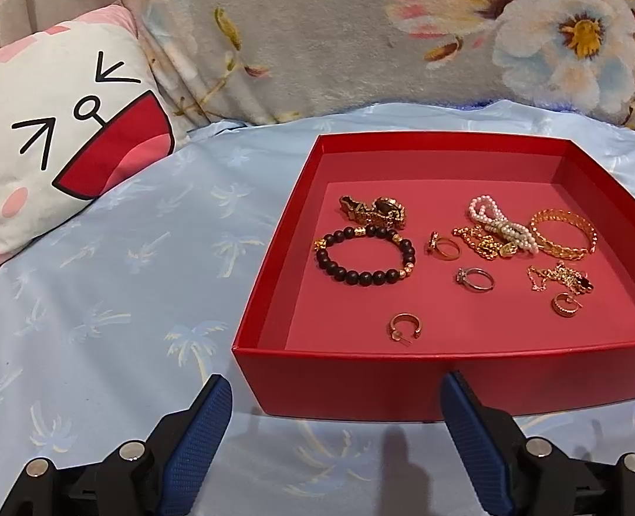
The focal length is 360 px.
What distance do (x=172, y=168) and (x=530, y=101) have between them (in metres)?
0.484

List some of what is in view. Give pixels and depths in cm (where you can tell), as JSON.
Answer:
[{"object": "cat-face cushion", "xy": [52, 146], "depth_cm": 33.8}, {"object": "black bead bracelet", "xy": [366, 258]}, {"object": "gold chain bangle", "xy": [566, 234]}, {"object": "grey floral blanket", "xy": [392, 5], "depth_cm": 36.5}, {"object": "shallow red tray", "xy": [480, 375], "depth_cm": 11.5}]

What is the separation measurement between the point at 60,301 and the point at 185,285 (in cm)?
12.5

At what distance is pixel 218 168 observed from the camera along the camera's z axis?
37.9 cm

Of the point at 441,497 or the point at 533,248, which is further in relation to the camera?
the point at 533,248

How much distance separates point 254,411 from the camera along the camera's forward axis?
156 millimetres

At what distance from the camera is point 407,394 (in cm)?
12.8

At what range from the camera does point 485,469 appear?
0.227ft

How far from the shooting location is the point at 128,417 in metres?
0.157

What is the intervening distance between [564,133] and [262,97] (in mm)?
413

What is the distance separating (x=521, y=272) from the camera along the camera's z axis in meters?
0.209

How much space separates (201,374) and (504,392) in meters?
0.147

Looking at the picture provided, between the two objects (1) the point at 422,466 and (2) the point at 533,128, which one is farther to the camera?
(2) the point at 533,128

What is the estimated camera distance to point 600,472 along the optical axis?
0.055 meters

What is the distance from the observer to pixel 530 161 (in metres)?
0.287

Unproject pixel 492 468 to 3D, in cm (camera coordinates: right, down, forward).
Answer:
(4.0, 4.8, 6.6)

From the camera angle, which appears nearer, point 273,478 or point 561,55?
point 273,478

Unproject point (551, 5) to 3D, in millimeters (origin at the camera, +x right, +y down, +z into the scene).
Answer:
(283, -323, 295)
